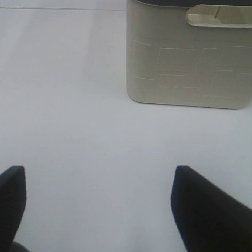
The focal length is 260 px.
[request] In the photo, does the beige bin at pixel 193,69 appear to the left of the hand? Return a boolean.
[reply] false
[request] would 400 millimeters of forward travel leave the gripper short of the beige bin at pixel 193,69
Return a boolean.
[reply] false
